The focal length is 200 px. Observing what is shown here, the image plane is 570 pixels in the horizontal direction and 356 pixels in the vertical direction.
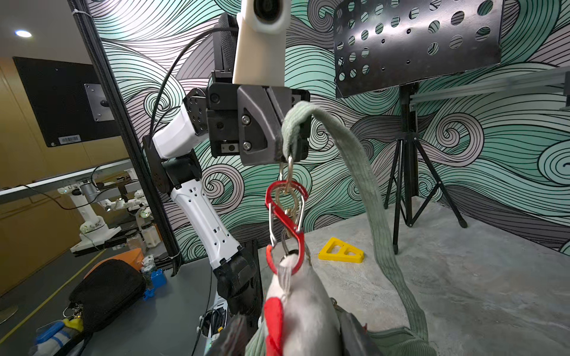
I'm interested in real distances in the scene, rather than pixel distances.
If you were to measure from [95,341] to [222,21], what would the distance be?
72.2cm

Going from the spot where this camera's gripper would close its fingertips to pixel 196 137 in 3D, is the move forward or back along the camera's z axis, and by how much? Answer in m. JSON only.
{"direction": "forward", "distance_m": 0.256}

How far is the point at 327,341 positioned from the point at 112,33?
0.842 metres

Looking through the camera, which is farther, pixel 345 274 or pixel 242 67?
pixel 345 274

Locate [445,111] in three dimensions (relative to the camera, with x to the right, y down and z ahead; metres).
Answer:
(0.541, -0.211, 0.698)

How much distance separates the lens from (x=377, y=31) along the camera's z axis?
52.0cm

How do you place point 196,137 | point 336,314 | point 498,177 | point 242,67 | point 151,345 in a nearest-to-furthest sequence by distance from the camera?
point 336,314, point 242,67, point 196,137, point 151,345, point 498,177

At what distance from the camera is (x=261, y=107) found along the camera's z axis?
145 millimetres

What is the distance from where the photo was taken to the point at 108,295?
547 millimetres

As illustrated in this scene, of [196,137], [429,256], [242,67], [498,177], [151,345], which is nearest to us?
[242,67]

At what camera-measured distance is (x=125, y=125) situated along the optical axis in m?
0.610

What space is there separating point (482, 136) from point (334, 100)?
473 mm

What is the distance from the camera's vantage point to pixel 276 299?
0.086 meters

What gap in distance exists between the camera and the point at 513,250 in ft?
1.601

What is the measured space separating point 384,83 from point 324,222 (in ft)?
1.734

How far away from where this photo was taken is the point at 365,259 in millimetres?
557

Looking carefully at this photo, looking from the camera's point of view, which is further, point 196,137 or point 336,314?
point 196,137

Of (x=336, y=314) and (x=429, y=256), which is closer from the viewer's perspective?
(x=336, y=314)

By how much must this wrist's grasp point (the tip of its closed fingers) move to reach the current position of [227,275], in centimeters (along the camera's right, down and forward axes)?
(-12.9, 14.0, 31.2)

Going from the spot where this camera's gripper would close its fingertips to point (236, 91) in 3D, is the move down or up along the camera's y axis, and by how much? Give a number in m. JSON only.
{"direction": "up", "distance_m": 0.116}

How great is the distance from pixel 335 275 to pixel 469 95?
23.83 inches

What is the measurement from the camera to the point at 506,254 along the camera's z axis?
1.579 ft

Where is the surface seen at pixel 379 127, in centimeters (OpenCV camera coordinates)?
(35.0, -17.8, 78.5)

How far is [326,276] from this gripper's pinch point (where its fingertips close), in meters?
0.488

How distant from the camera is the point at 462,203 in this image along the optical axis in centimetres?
70.6

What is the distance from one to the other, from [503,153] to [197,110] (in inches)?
31.74

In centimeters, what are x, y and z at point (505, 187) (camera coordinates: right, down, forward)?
(63.4, 3.1, 58.7)
